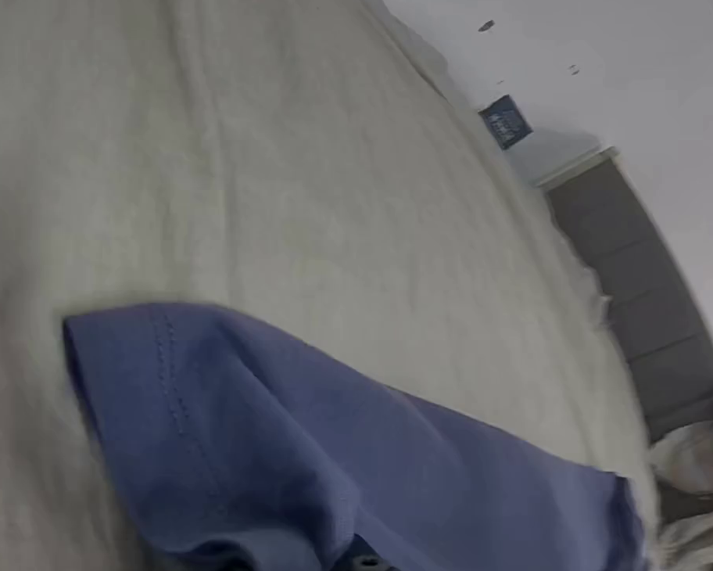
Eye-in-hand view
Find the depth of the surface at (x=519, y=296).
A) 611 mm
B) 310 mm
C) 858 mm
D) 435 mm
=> D
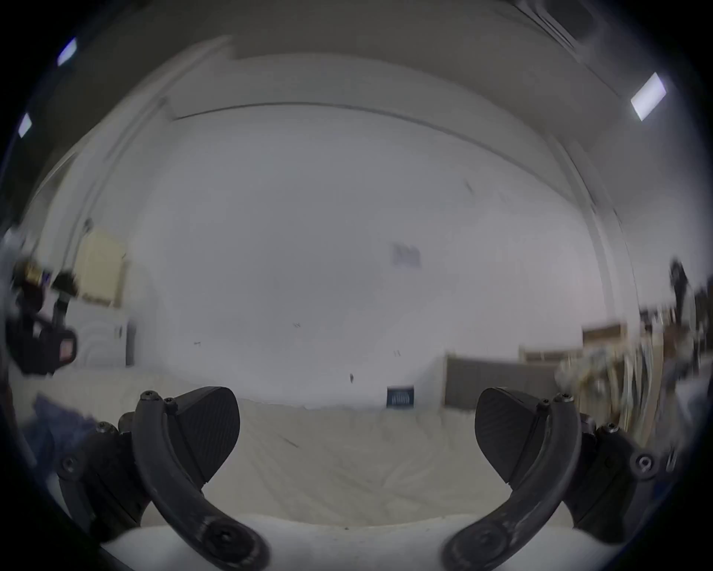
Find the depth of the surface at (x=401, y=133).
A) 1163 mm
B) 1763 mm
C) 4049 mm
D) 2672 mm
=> B
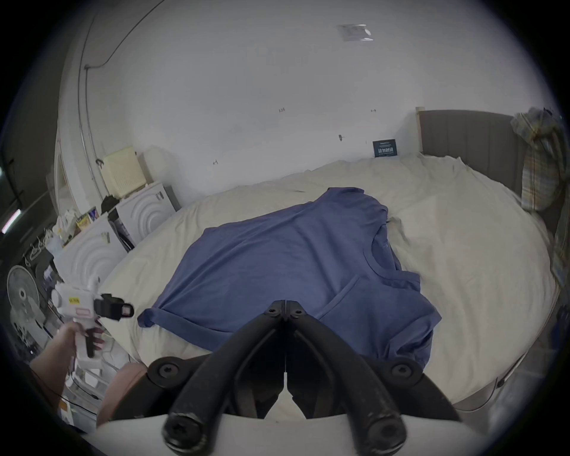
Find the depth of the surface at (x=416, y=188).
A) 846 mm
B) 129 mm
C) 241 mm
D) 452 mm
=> D
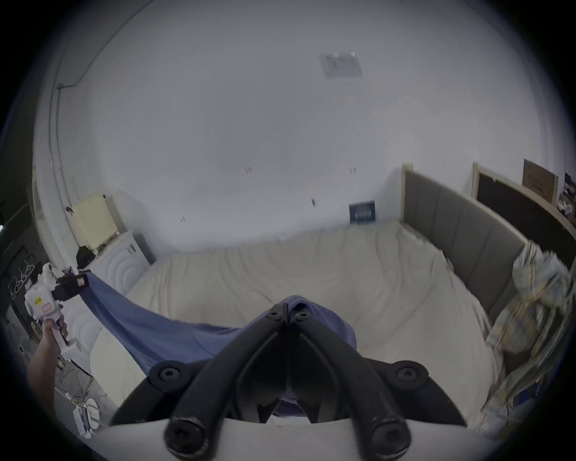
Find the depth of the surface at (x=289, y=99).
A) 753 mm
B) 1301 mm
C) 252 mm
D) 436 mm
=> A
